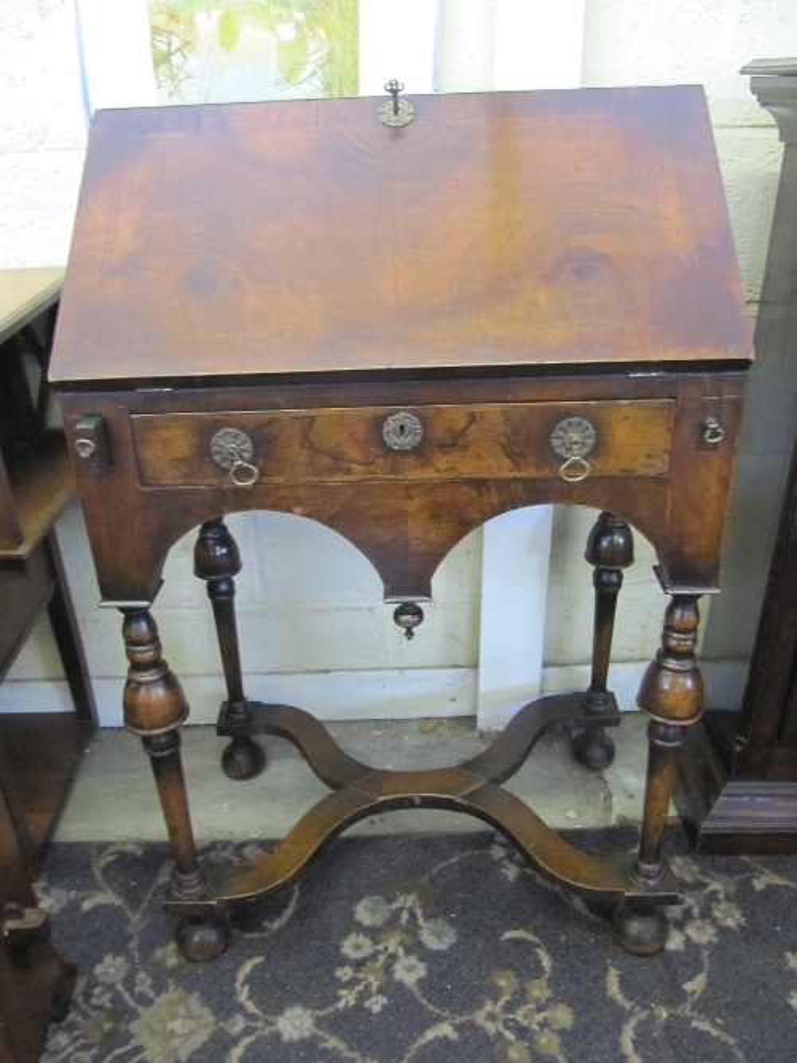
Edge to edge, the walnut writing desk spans 0.7 m.
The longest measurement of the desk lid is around 0.7 m.
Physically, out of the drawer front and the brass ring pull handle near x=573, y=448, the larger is the drawer front.
